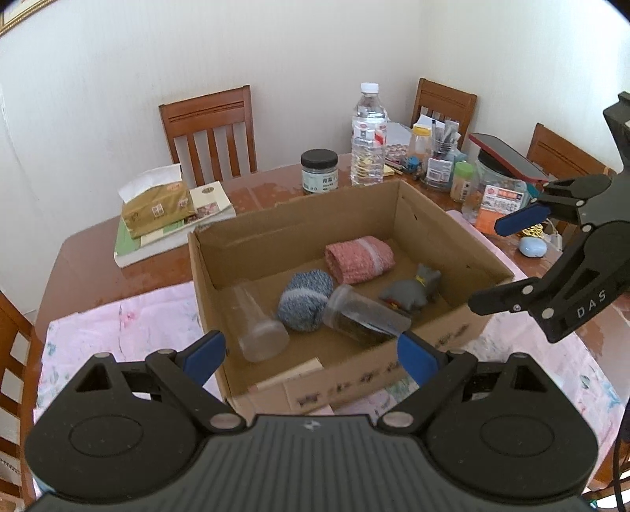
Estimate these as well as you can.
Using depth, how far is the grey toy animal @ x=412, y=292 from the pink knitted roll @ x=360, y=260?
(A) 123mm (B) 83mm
B
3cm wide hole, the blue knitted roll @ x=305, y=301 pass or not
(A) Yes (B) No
B
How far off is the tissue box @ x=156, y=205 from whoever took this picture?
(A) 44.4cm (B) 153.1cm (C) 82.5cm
A
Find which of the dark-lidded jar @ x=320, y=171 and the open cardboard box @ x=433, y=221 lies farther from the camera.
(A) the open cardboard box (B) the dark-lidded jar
B
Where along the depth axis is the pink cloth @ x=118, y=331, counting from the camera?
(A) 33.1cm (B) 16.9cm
A
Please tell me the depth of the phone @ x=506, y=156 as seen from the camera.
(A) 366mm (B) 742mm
A
